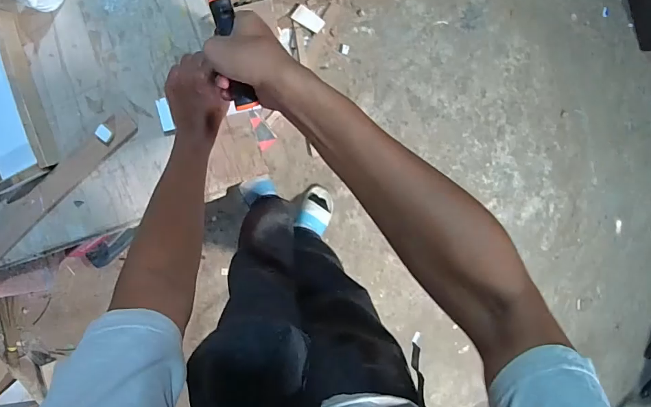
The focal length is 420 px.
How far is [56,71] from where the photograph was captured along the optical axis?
0.53m

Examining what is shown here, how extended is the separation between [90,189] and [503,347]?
1.965 ft

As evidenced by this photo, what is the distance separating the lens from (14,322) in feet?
4.32

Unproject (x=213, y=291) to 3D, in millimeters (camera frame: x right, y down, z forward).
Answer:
(-372, 303, 1374)

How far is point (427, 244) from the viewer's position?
0.31 metres

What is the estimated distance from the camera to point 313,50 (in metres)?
1.25

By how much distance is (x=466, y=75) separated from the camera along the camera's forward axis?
1.34 metres

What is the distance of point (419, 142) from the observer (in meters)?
1.39

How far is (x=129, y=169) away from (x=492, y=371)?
551mm

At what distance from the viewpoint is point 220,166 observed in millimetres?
610

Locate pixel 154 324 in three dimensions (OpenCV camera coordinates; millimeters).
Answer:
(-124, 93, 288)

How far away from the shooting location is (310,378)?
1.730 ft

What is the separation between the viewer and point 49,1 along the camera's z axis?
0.47 meters

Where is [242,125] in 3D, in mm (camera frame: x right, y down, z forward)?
(-119, -113, 594)
